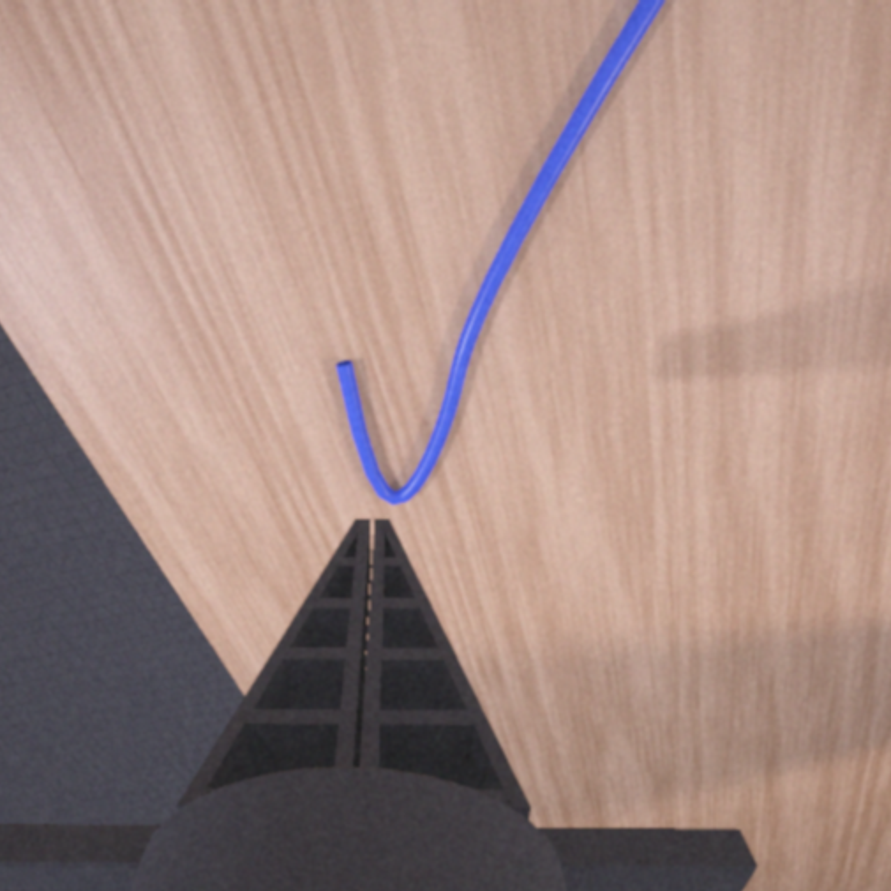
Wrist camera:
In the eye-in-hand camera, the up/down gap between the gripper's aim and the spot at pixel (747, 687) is 0.172 m down.
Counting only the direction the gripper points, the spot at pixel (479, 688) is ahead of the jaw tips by 0.097 m.
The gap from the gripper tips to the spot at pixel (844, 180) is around 0.192 m.
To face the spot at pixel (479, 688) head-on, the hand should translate 0.053 m right and 0.180 m down.
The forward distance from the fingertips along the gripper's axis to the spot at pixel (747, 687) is 0.092 m.
